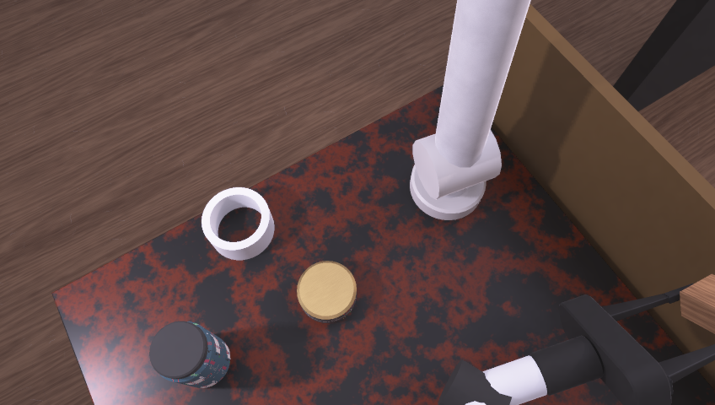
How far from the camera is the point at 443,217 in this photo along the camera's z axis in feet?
2.579

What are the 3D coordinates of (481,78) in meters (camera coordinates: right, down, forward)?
(0.132, -0.131, 0.541)

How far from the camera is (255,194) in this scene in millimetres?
766

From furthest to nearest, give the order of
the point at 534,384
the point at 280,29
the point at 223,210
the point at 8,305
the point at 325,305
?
the point at 280,29 > the point at 8,305 > the point at 223,210 > the point at 325,305 > the point at 534,384

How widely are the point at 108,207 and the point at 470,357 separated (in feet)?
4.159

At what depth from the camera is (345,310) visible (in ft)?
2.330

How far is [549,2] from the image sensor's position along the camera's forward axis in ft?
6.206

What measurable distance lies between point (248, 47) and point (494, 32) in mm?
1477

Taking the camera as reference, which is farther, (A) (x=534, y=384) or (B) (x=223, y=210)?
(B) (x=223, y=210)

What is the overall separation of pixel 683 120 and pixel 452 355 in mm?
1435

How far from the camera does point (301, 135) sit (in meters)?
1.664

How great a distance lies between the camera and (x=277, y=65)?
5.837ft

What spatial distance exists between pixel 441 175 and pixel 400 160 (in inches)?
6.45

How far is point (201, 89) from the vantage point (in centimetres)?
173.8

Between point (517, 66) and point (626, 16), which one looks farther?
point (626, 16)

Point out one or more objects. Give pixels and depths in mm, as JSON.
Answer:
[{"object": "can", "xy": [326, 291], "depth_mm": 719}, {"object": "jar", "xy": [189, 354], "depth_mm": 599}]

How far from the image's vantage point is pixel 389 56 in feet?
5.886

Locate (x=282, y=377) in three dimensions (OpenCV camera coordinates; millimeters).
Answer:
(-103, 243, 706)
